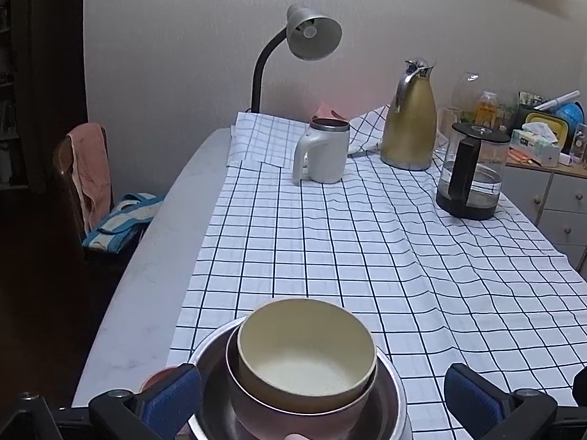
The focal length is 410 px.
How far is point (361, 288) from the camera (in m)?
0.60
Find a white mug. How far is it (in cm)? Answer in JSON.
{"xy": [322, 144], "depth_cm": 86.1}
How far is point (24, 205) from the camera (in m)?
2.31
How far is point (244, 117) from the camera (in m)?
1.08
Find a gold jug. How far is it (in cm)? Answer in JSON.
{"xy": [409, 134], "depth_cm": 100.6}
